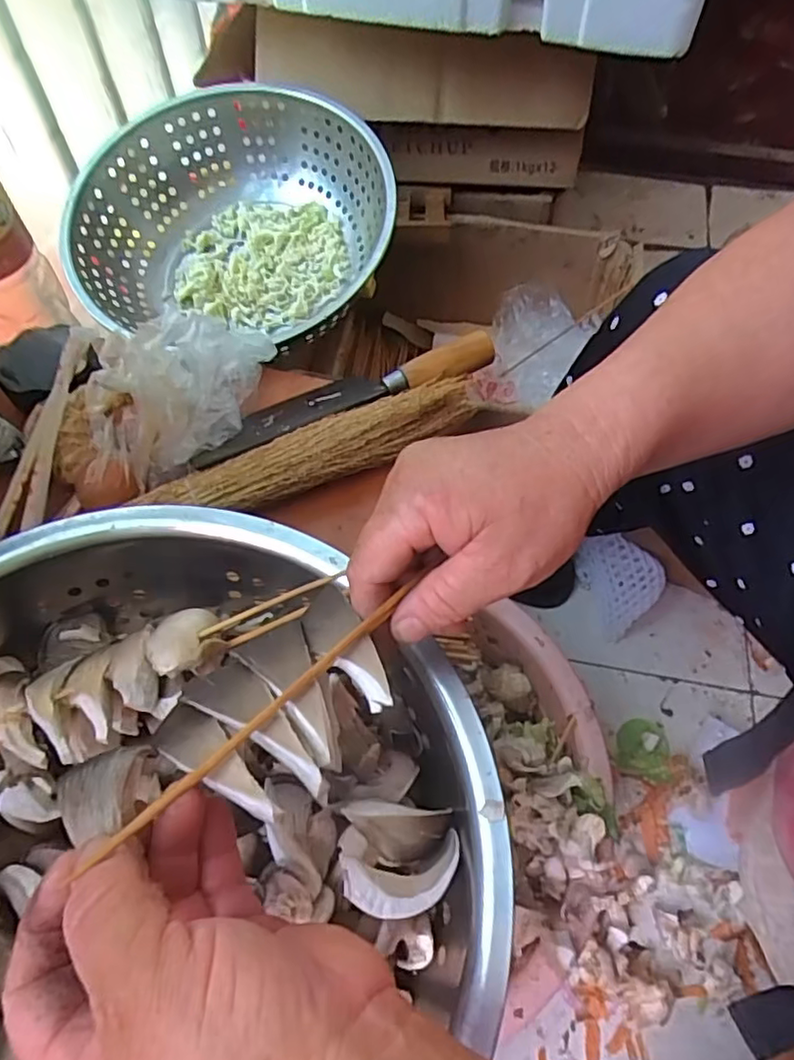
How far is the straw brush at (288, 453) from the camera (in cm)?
49.1
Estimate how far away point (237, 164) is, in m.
0.599
